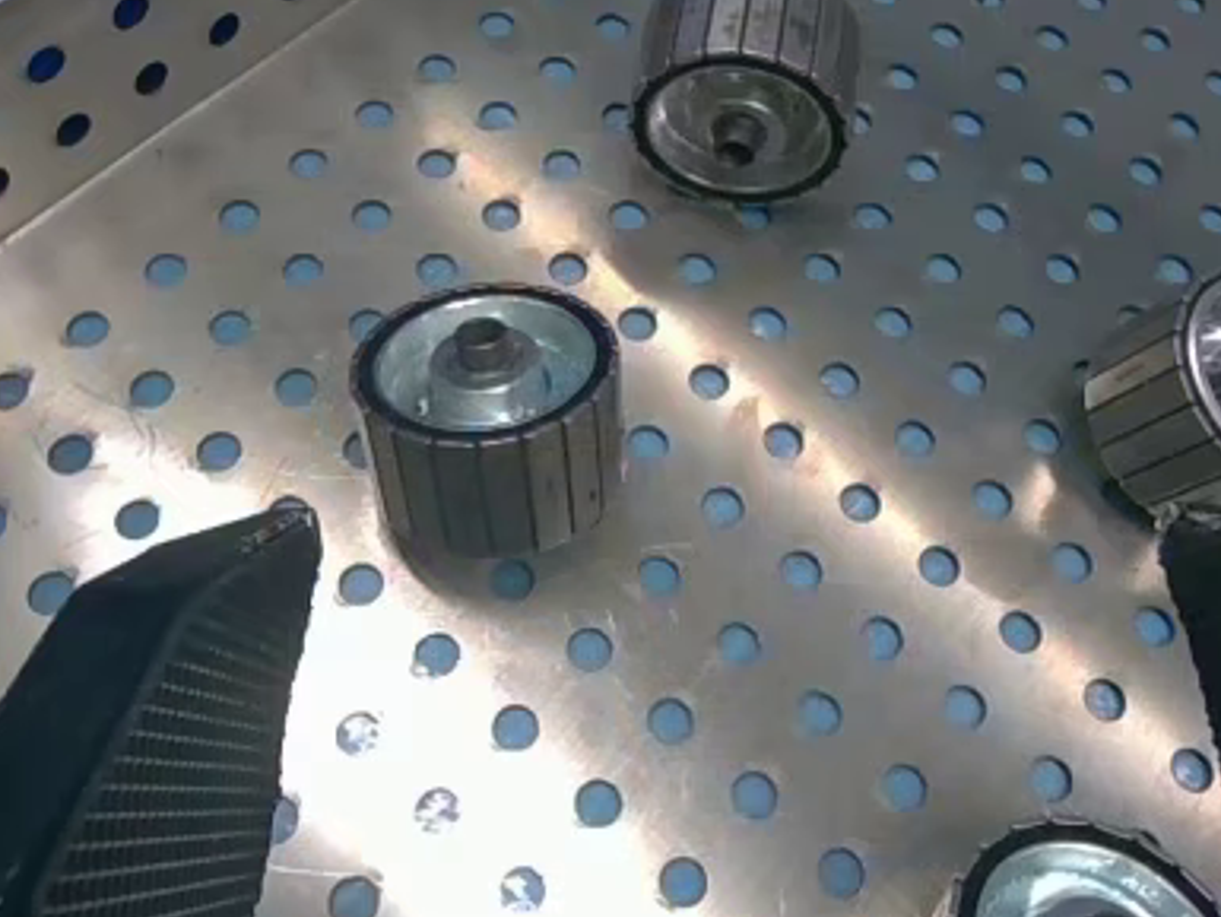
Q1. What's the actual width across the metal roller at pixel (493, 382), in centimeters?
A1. 3.7cm

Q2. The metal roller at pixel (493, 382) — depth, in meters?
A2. 0.180m

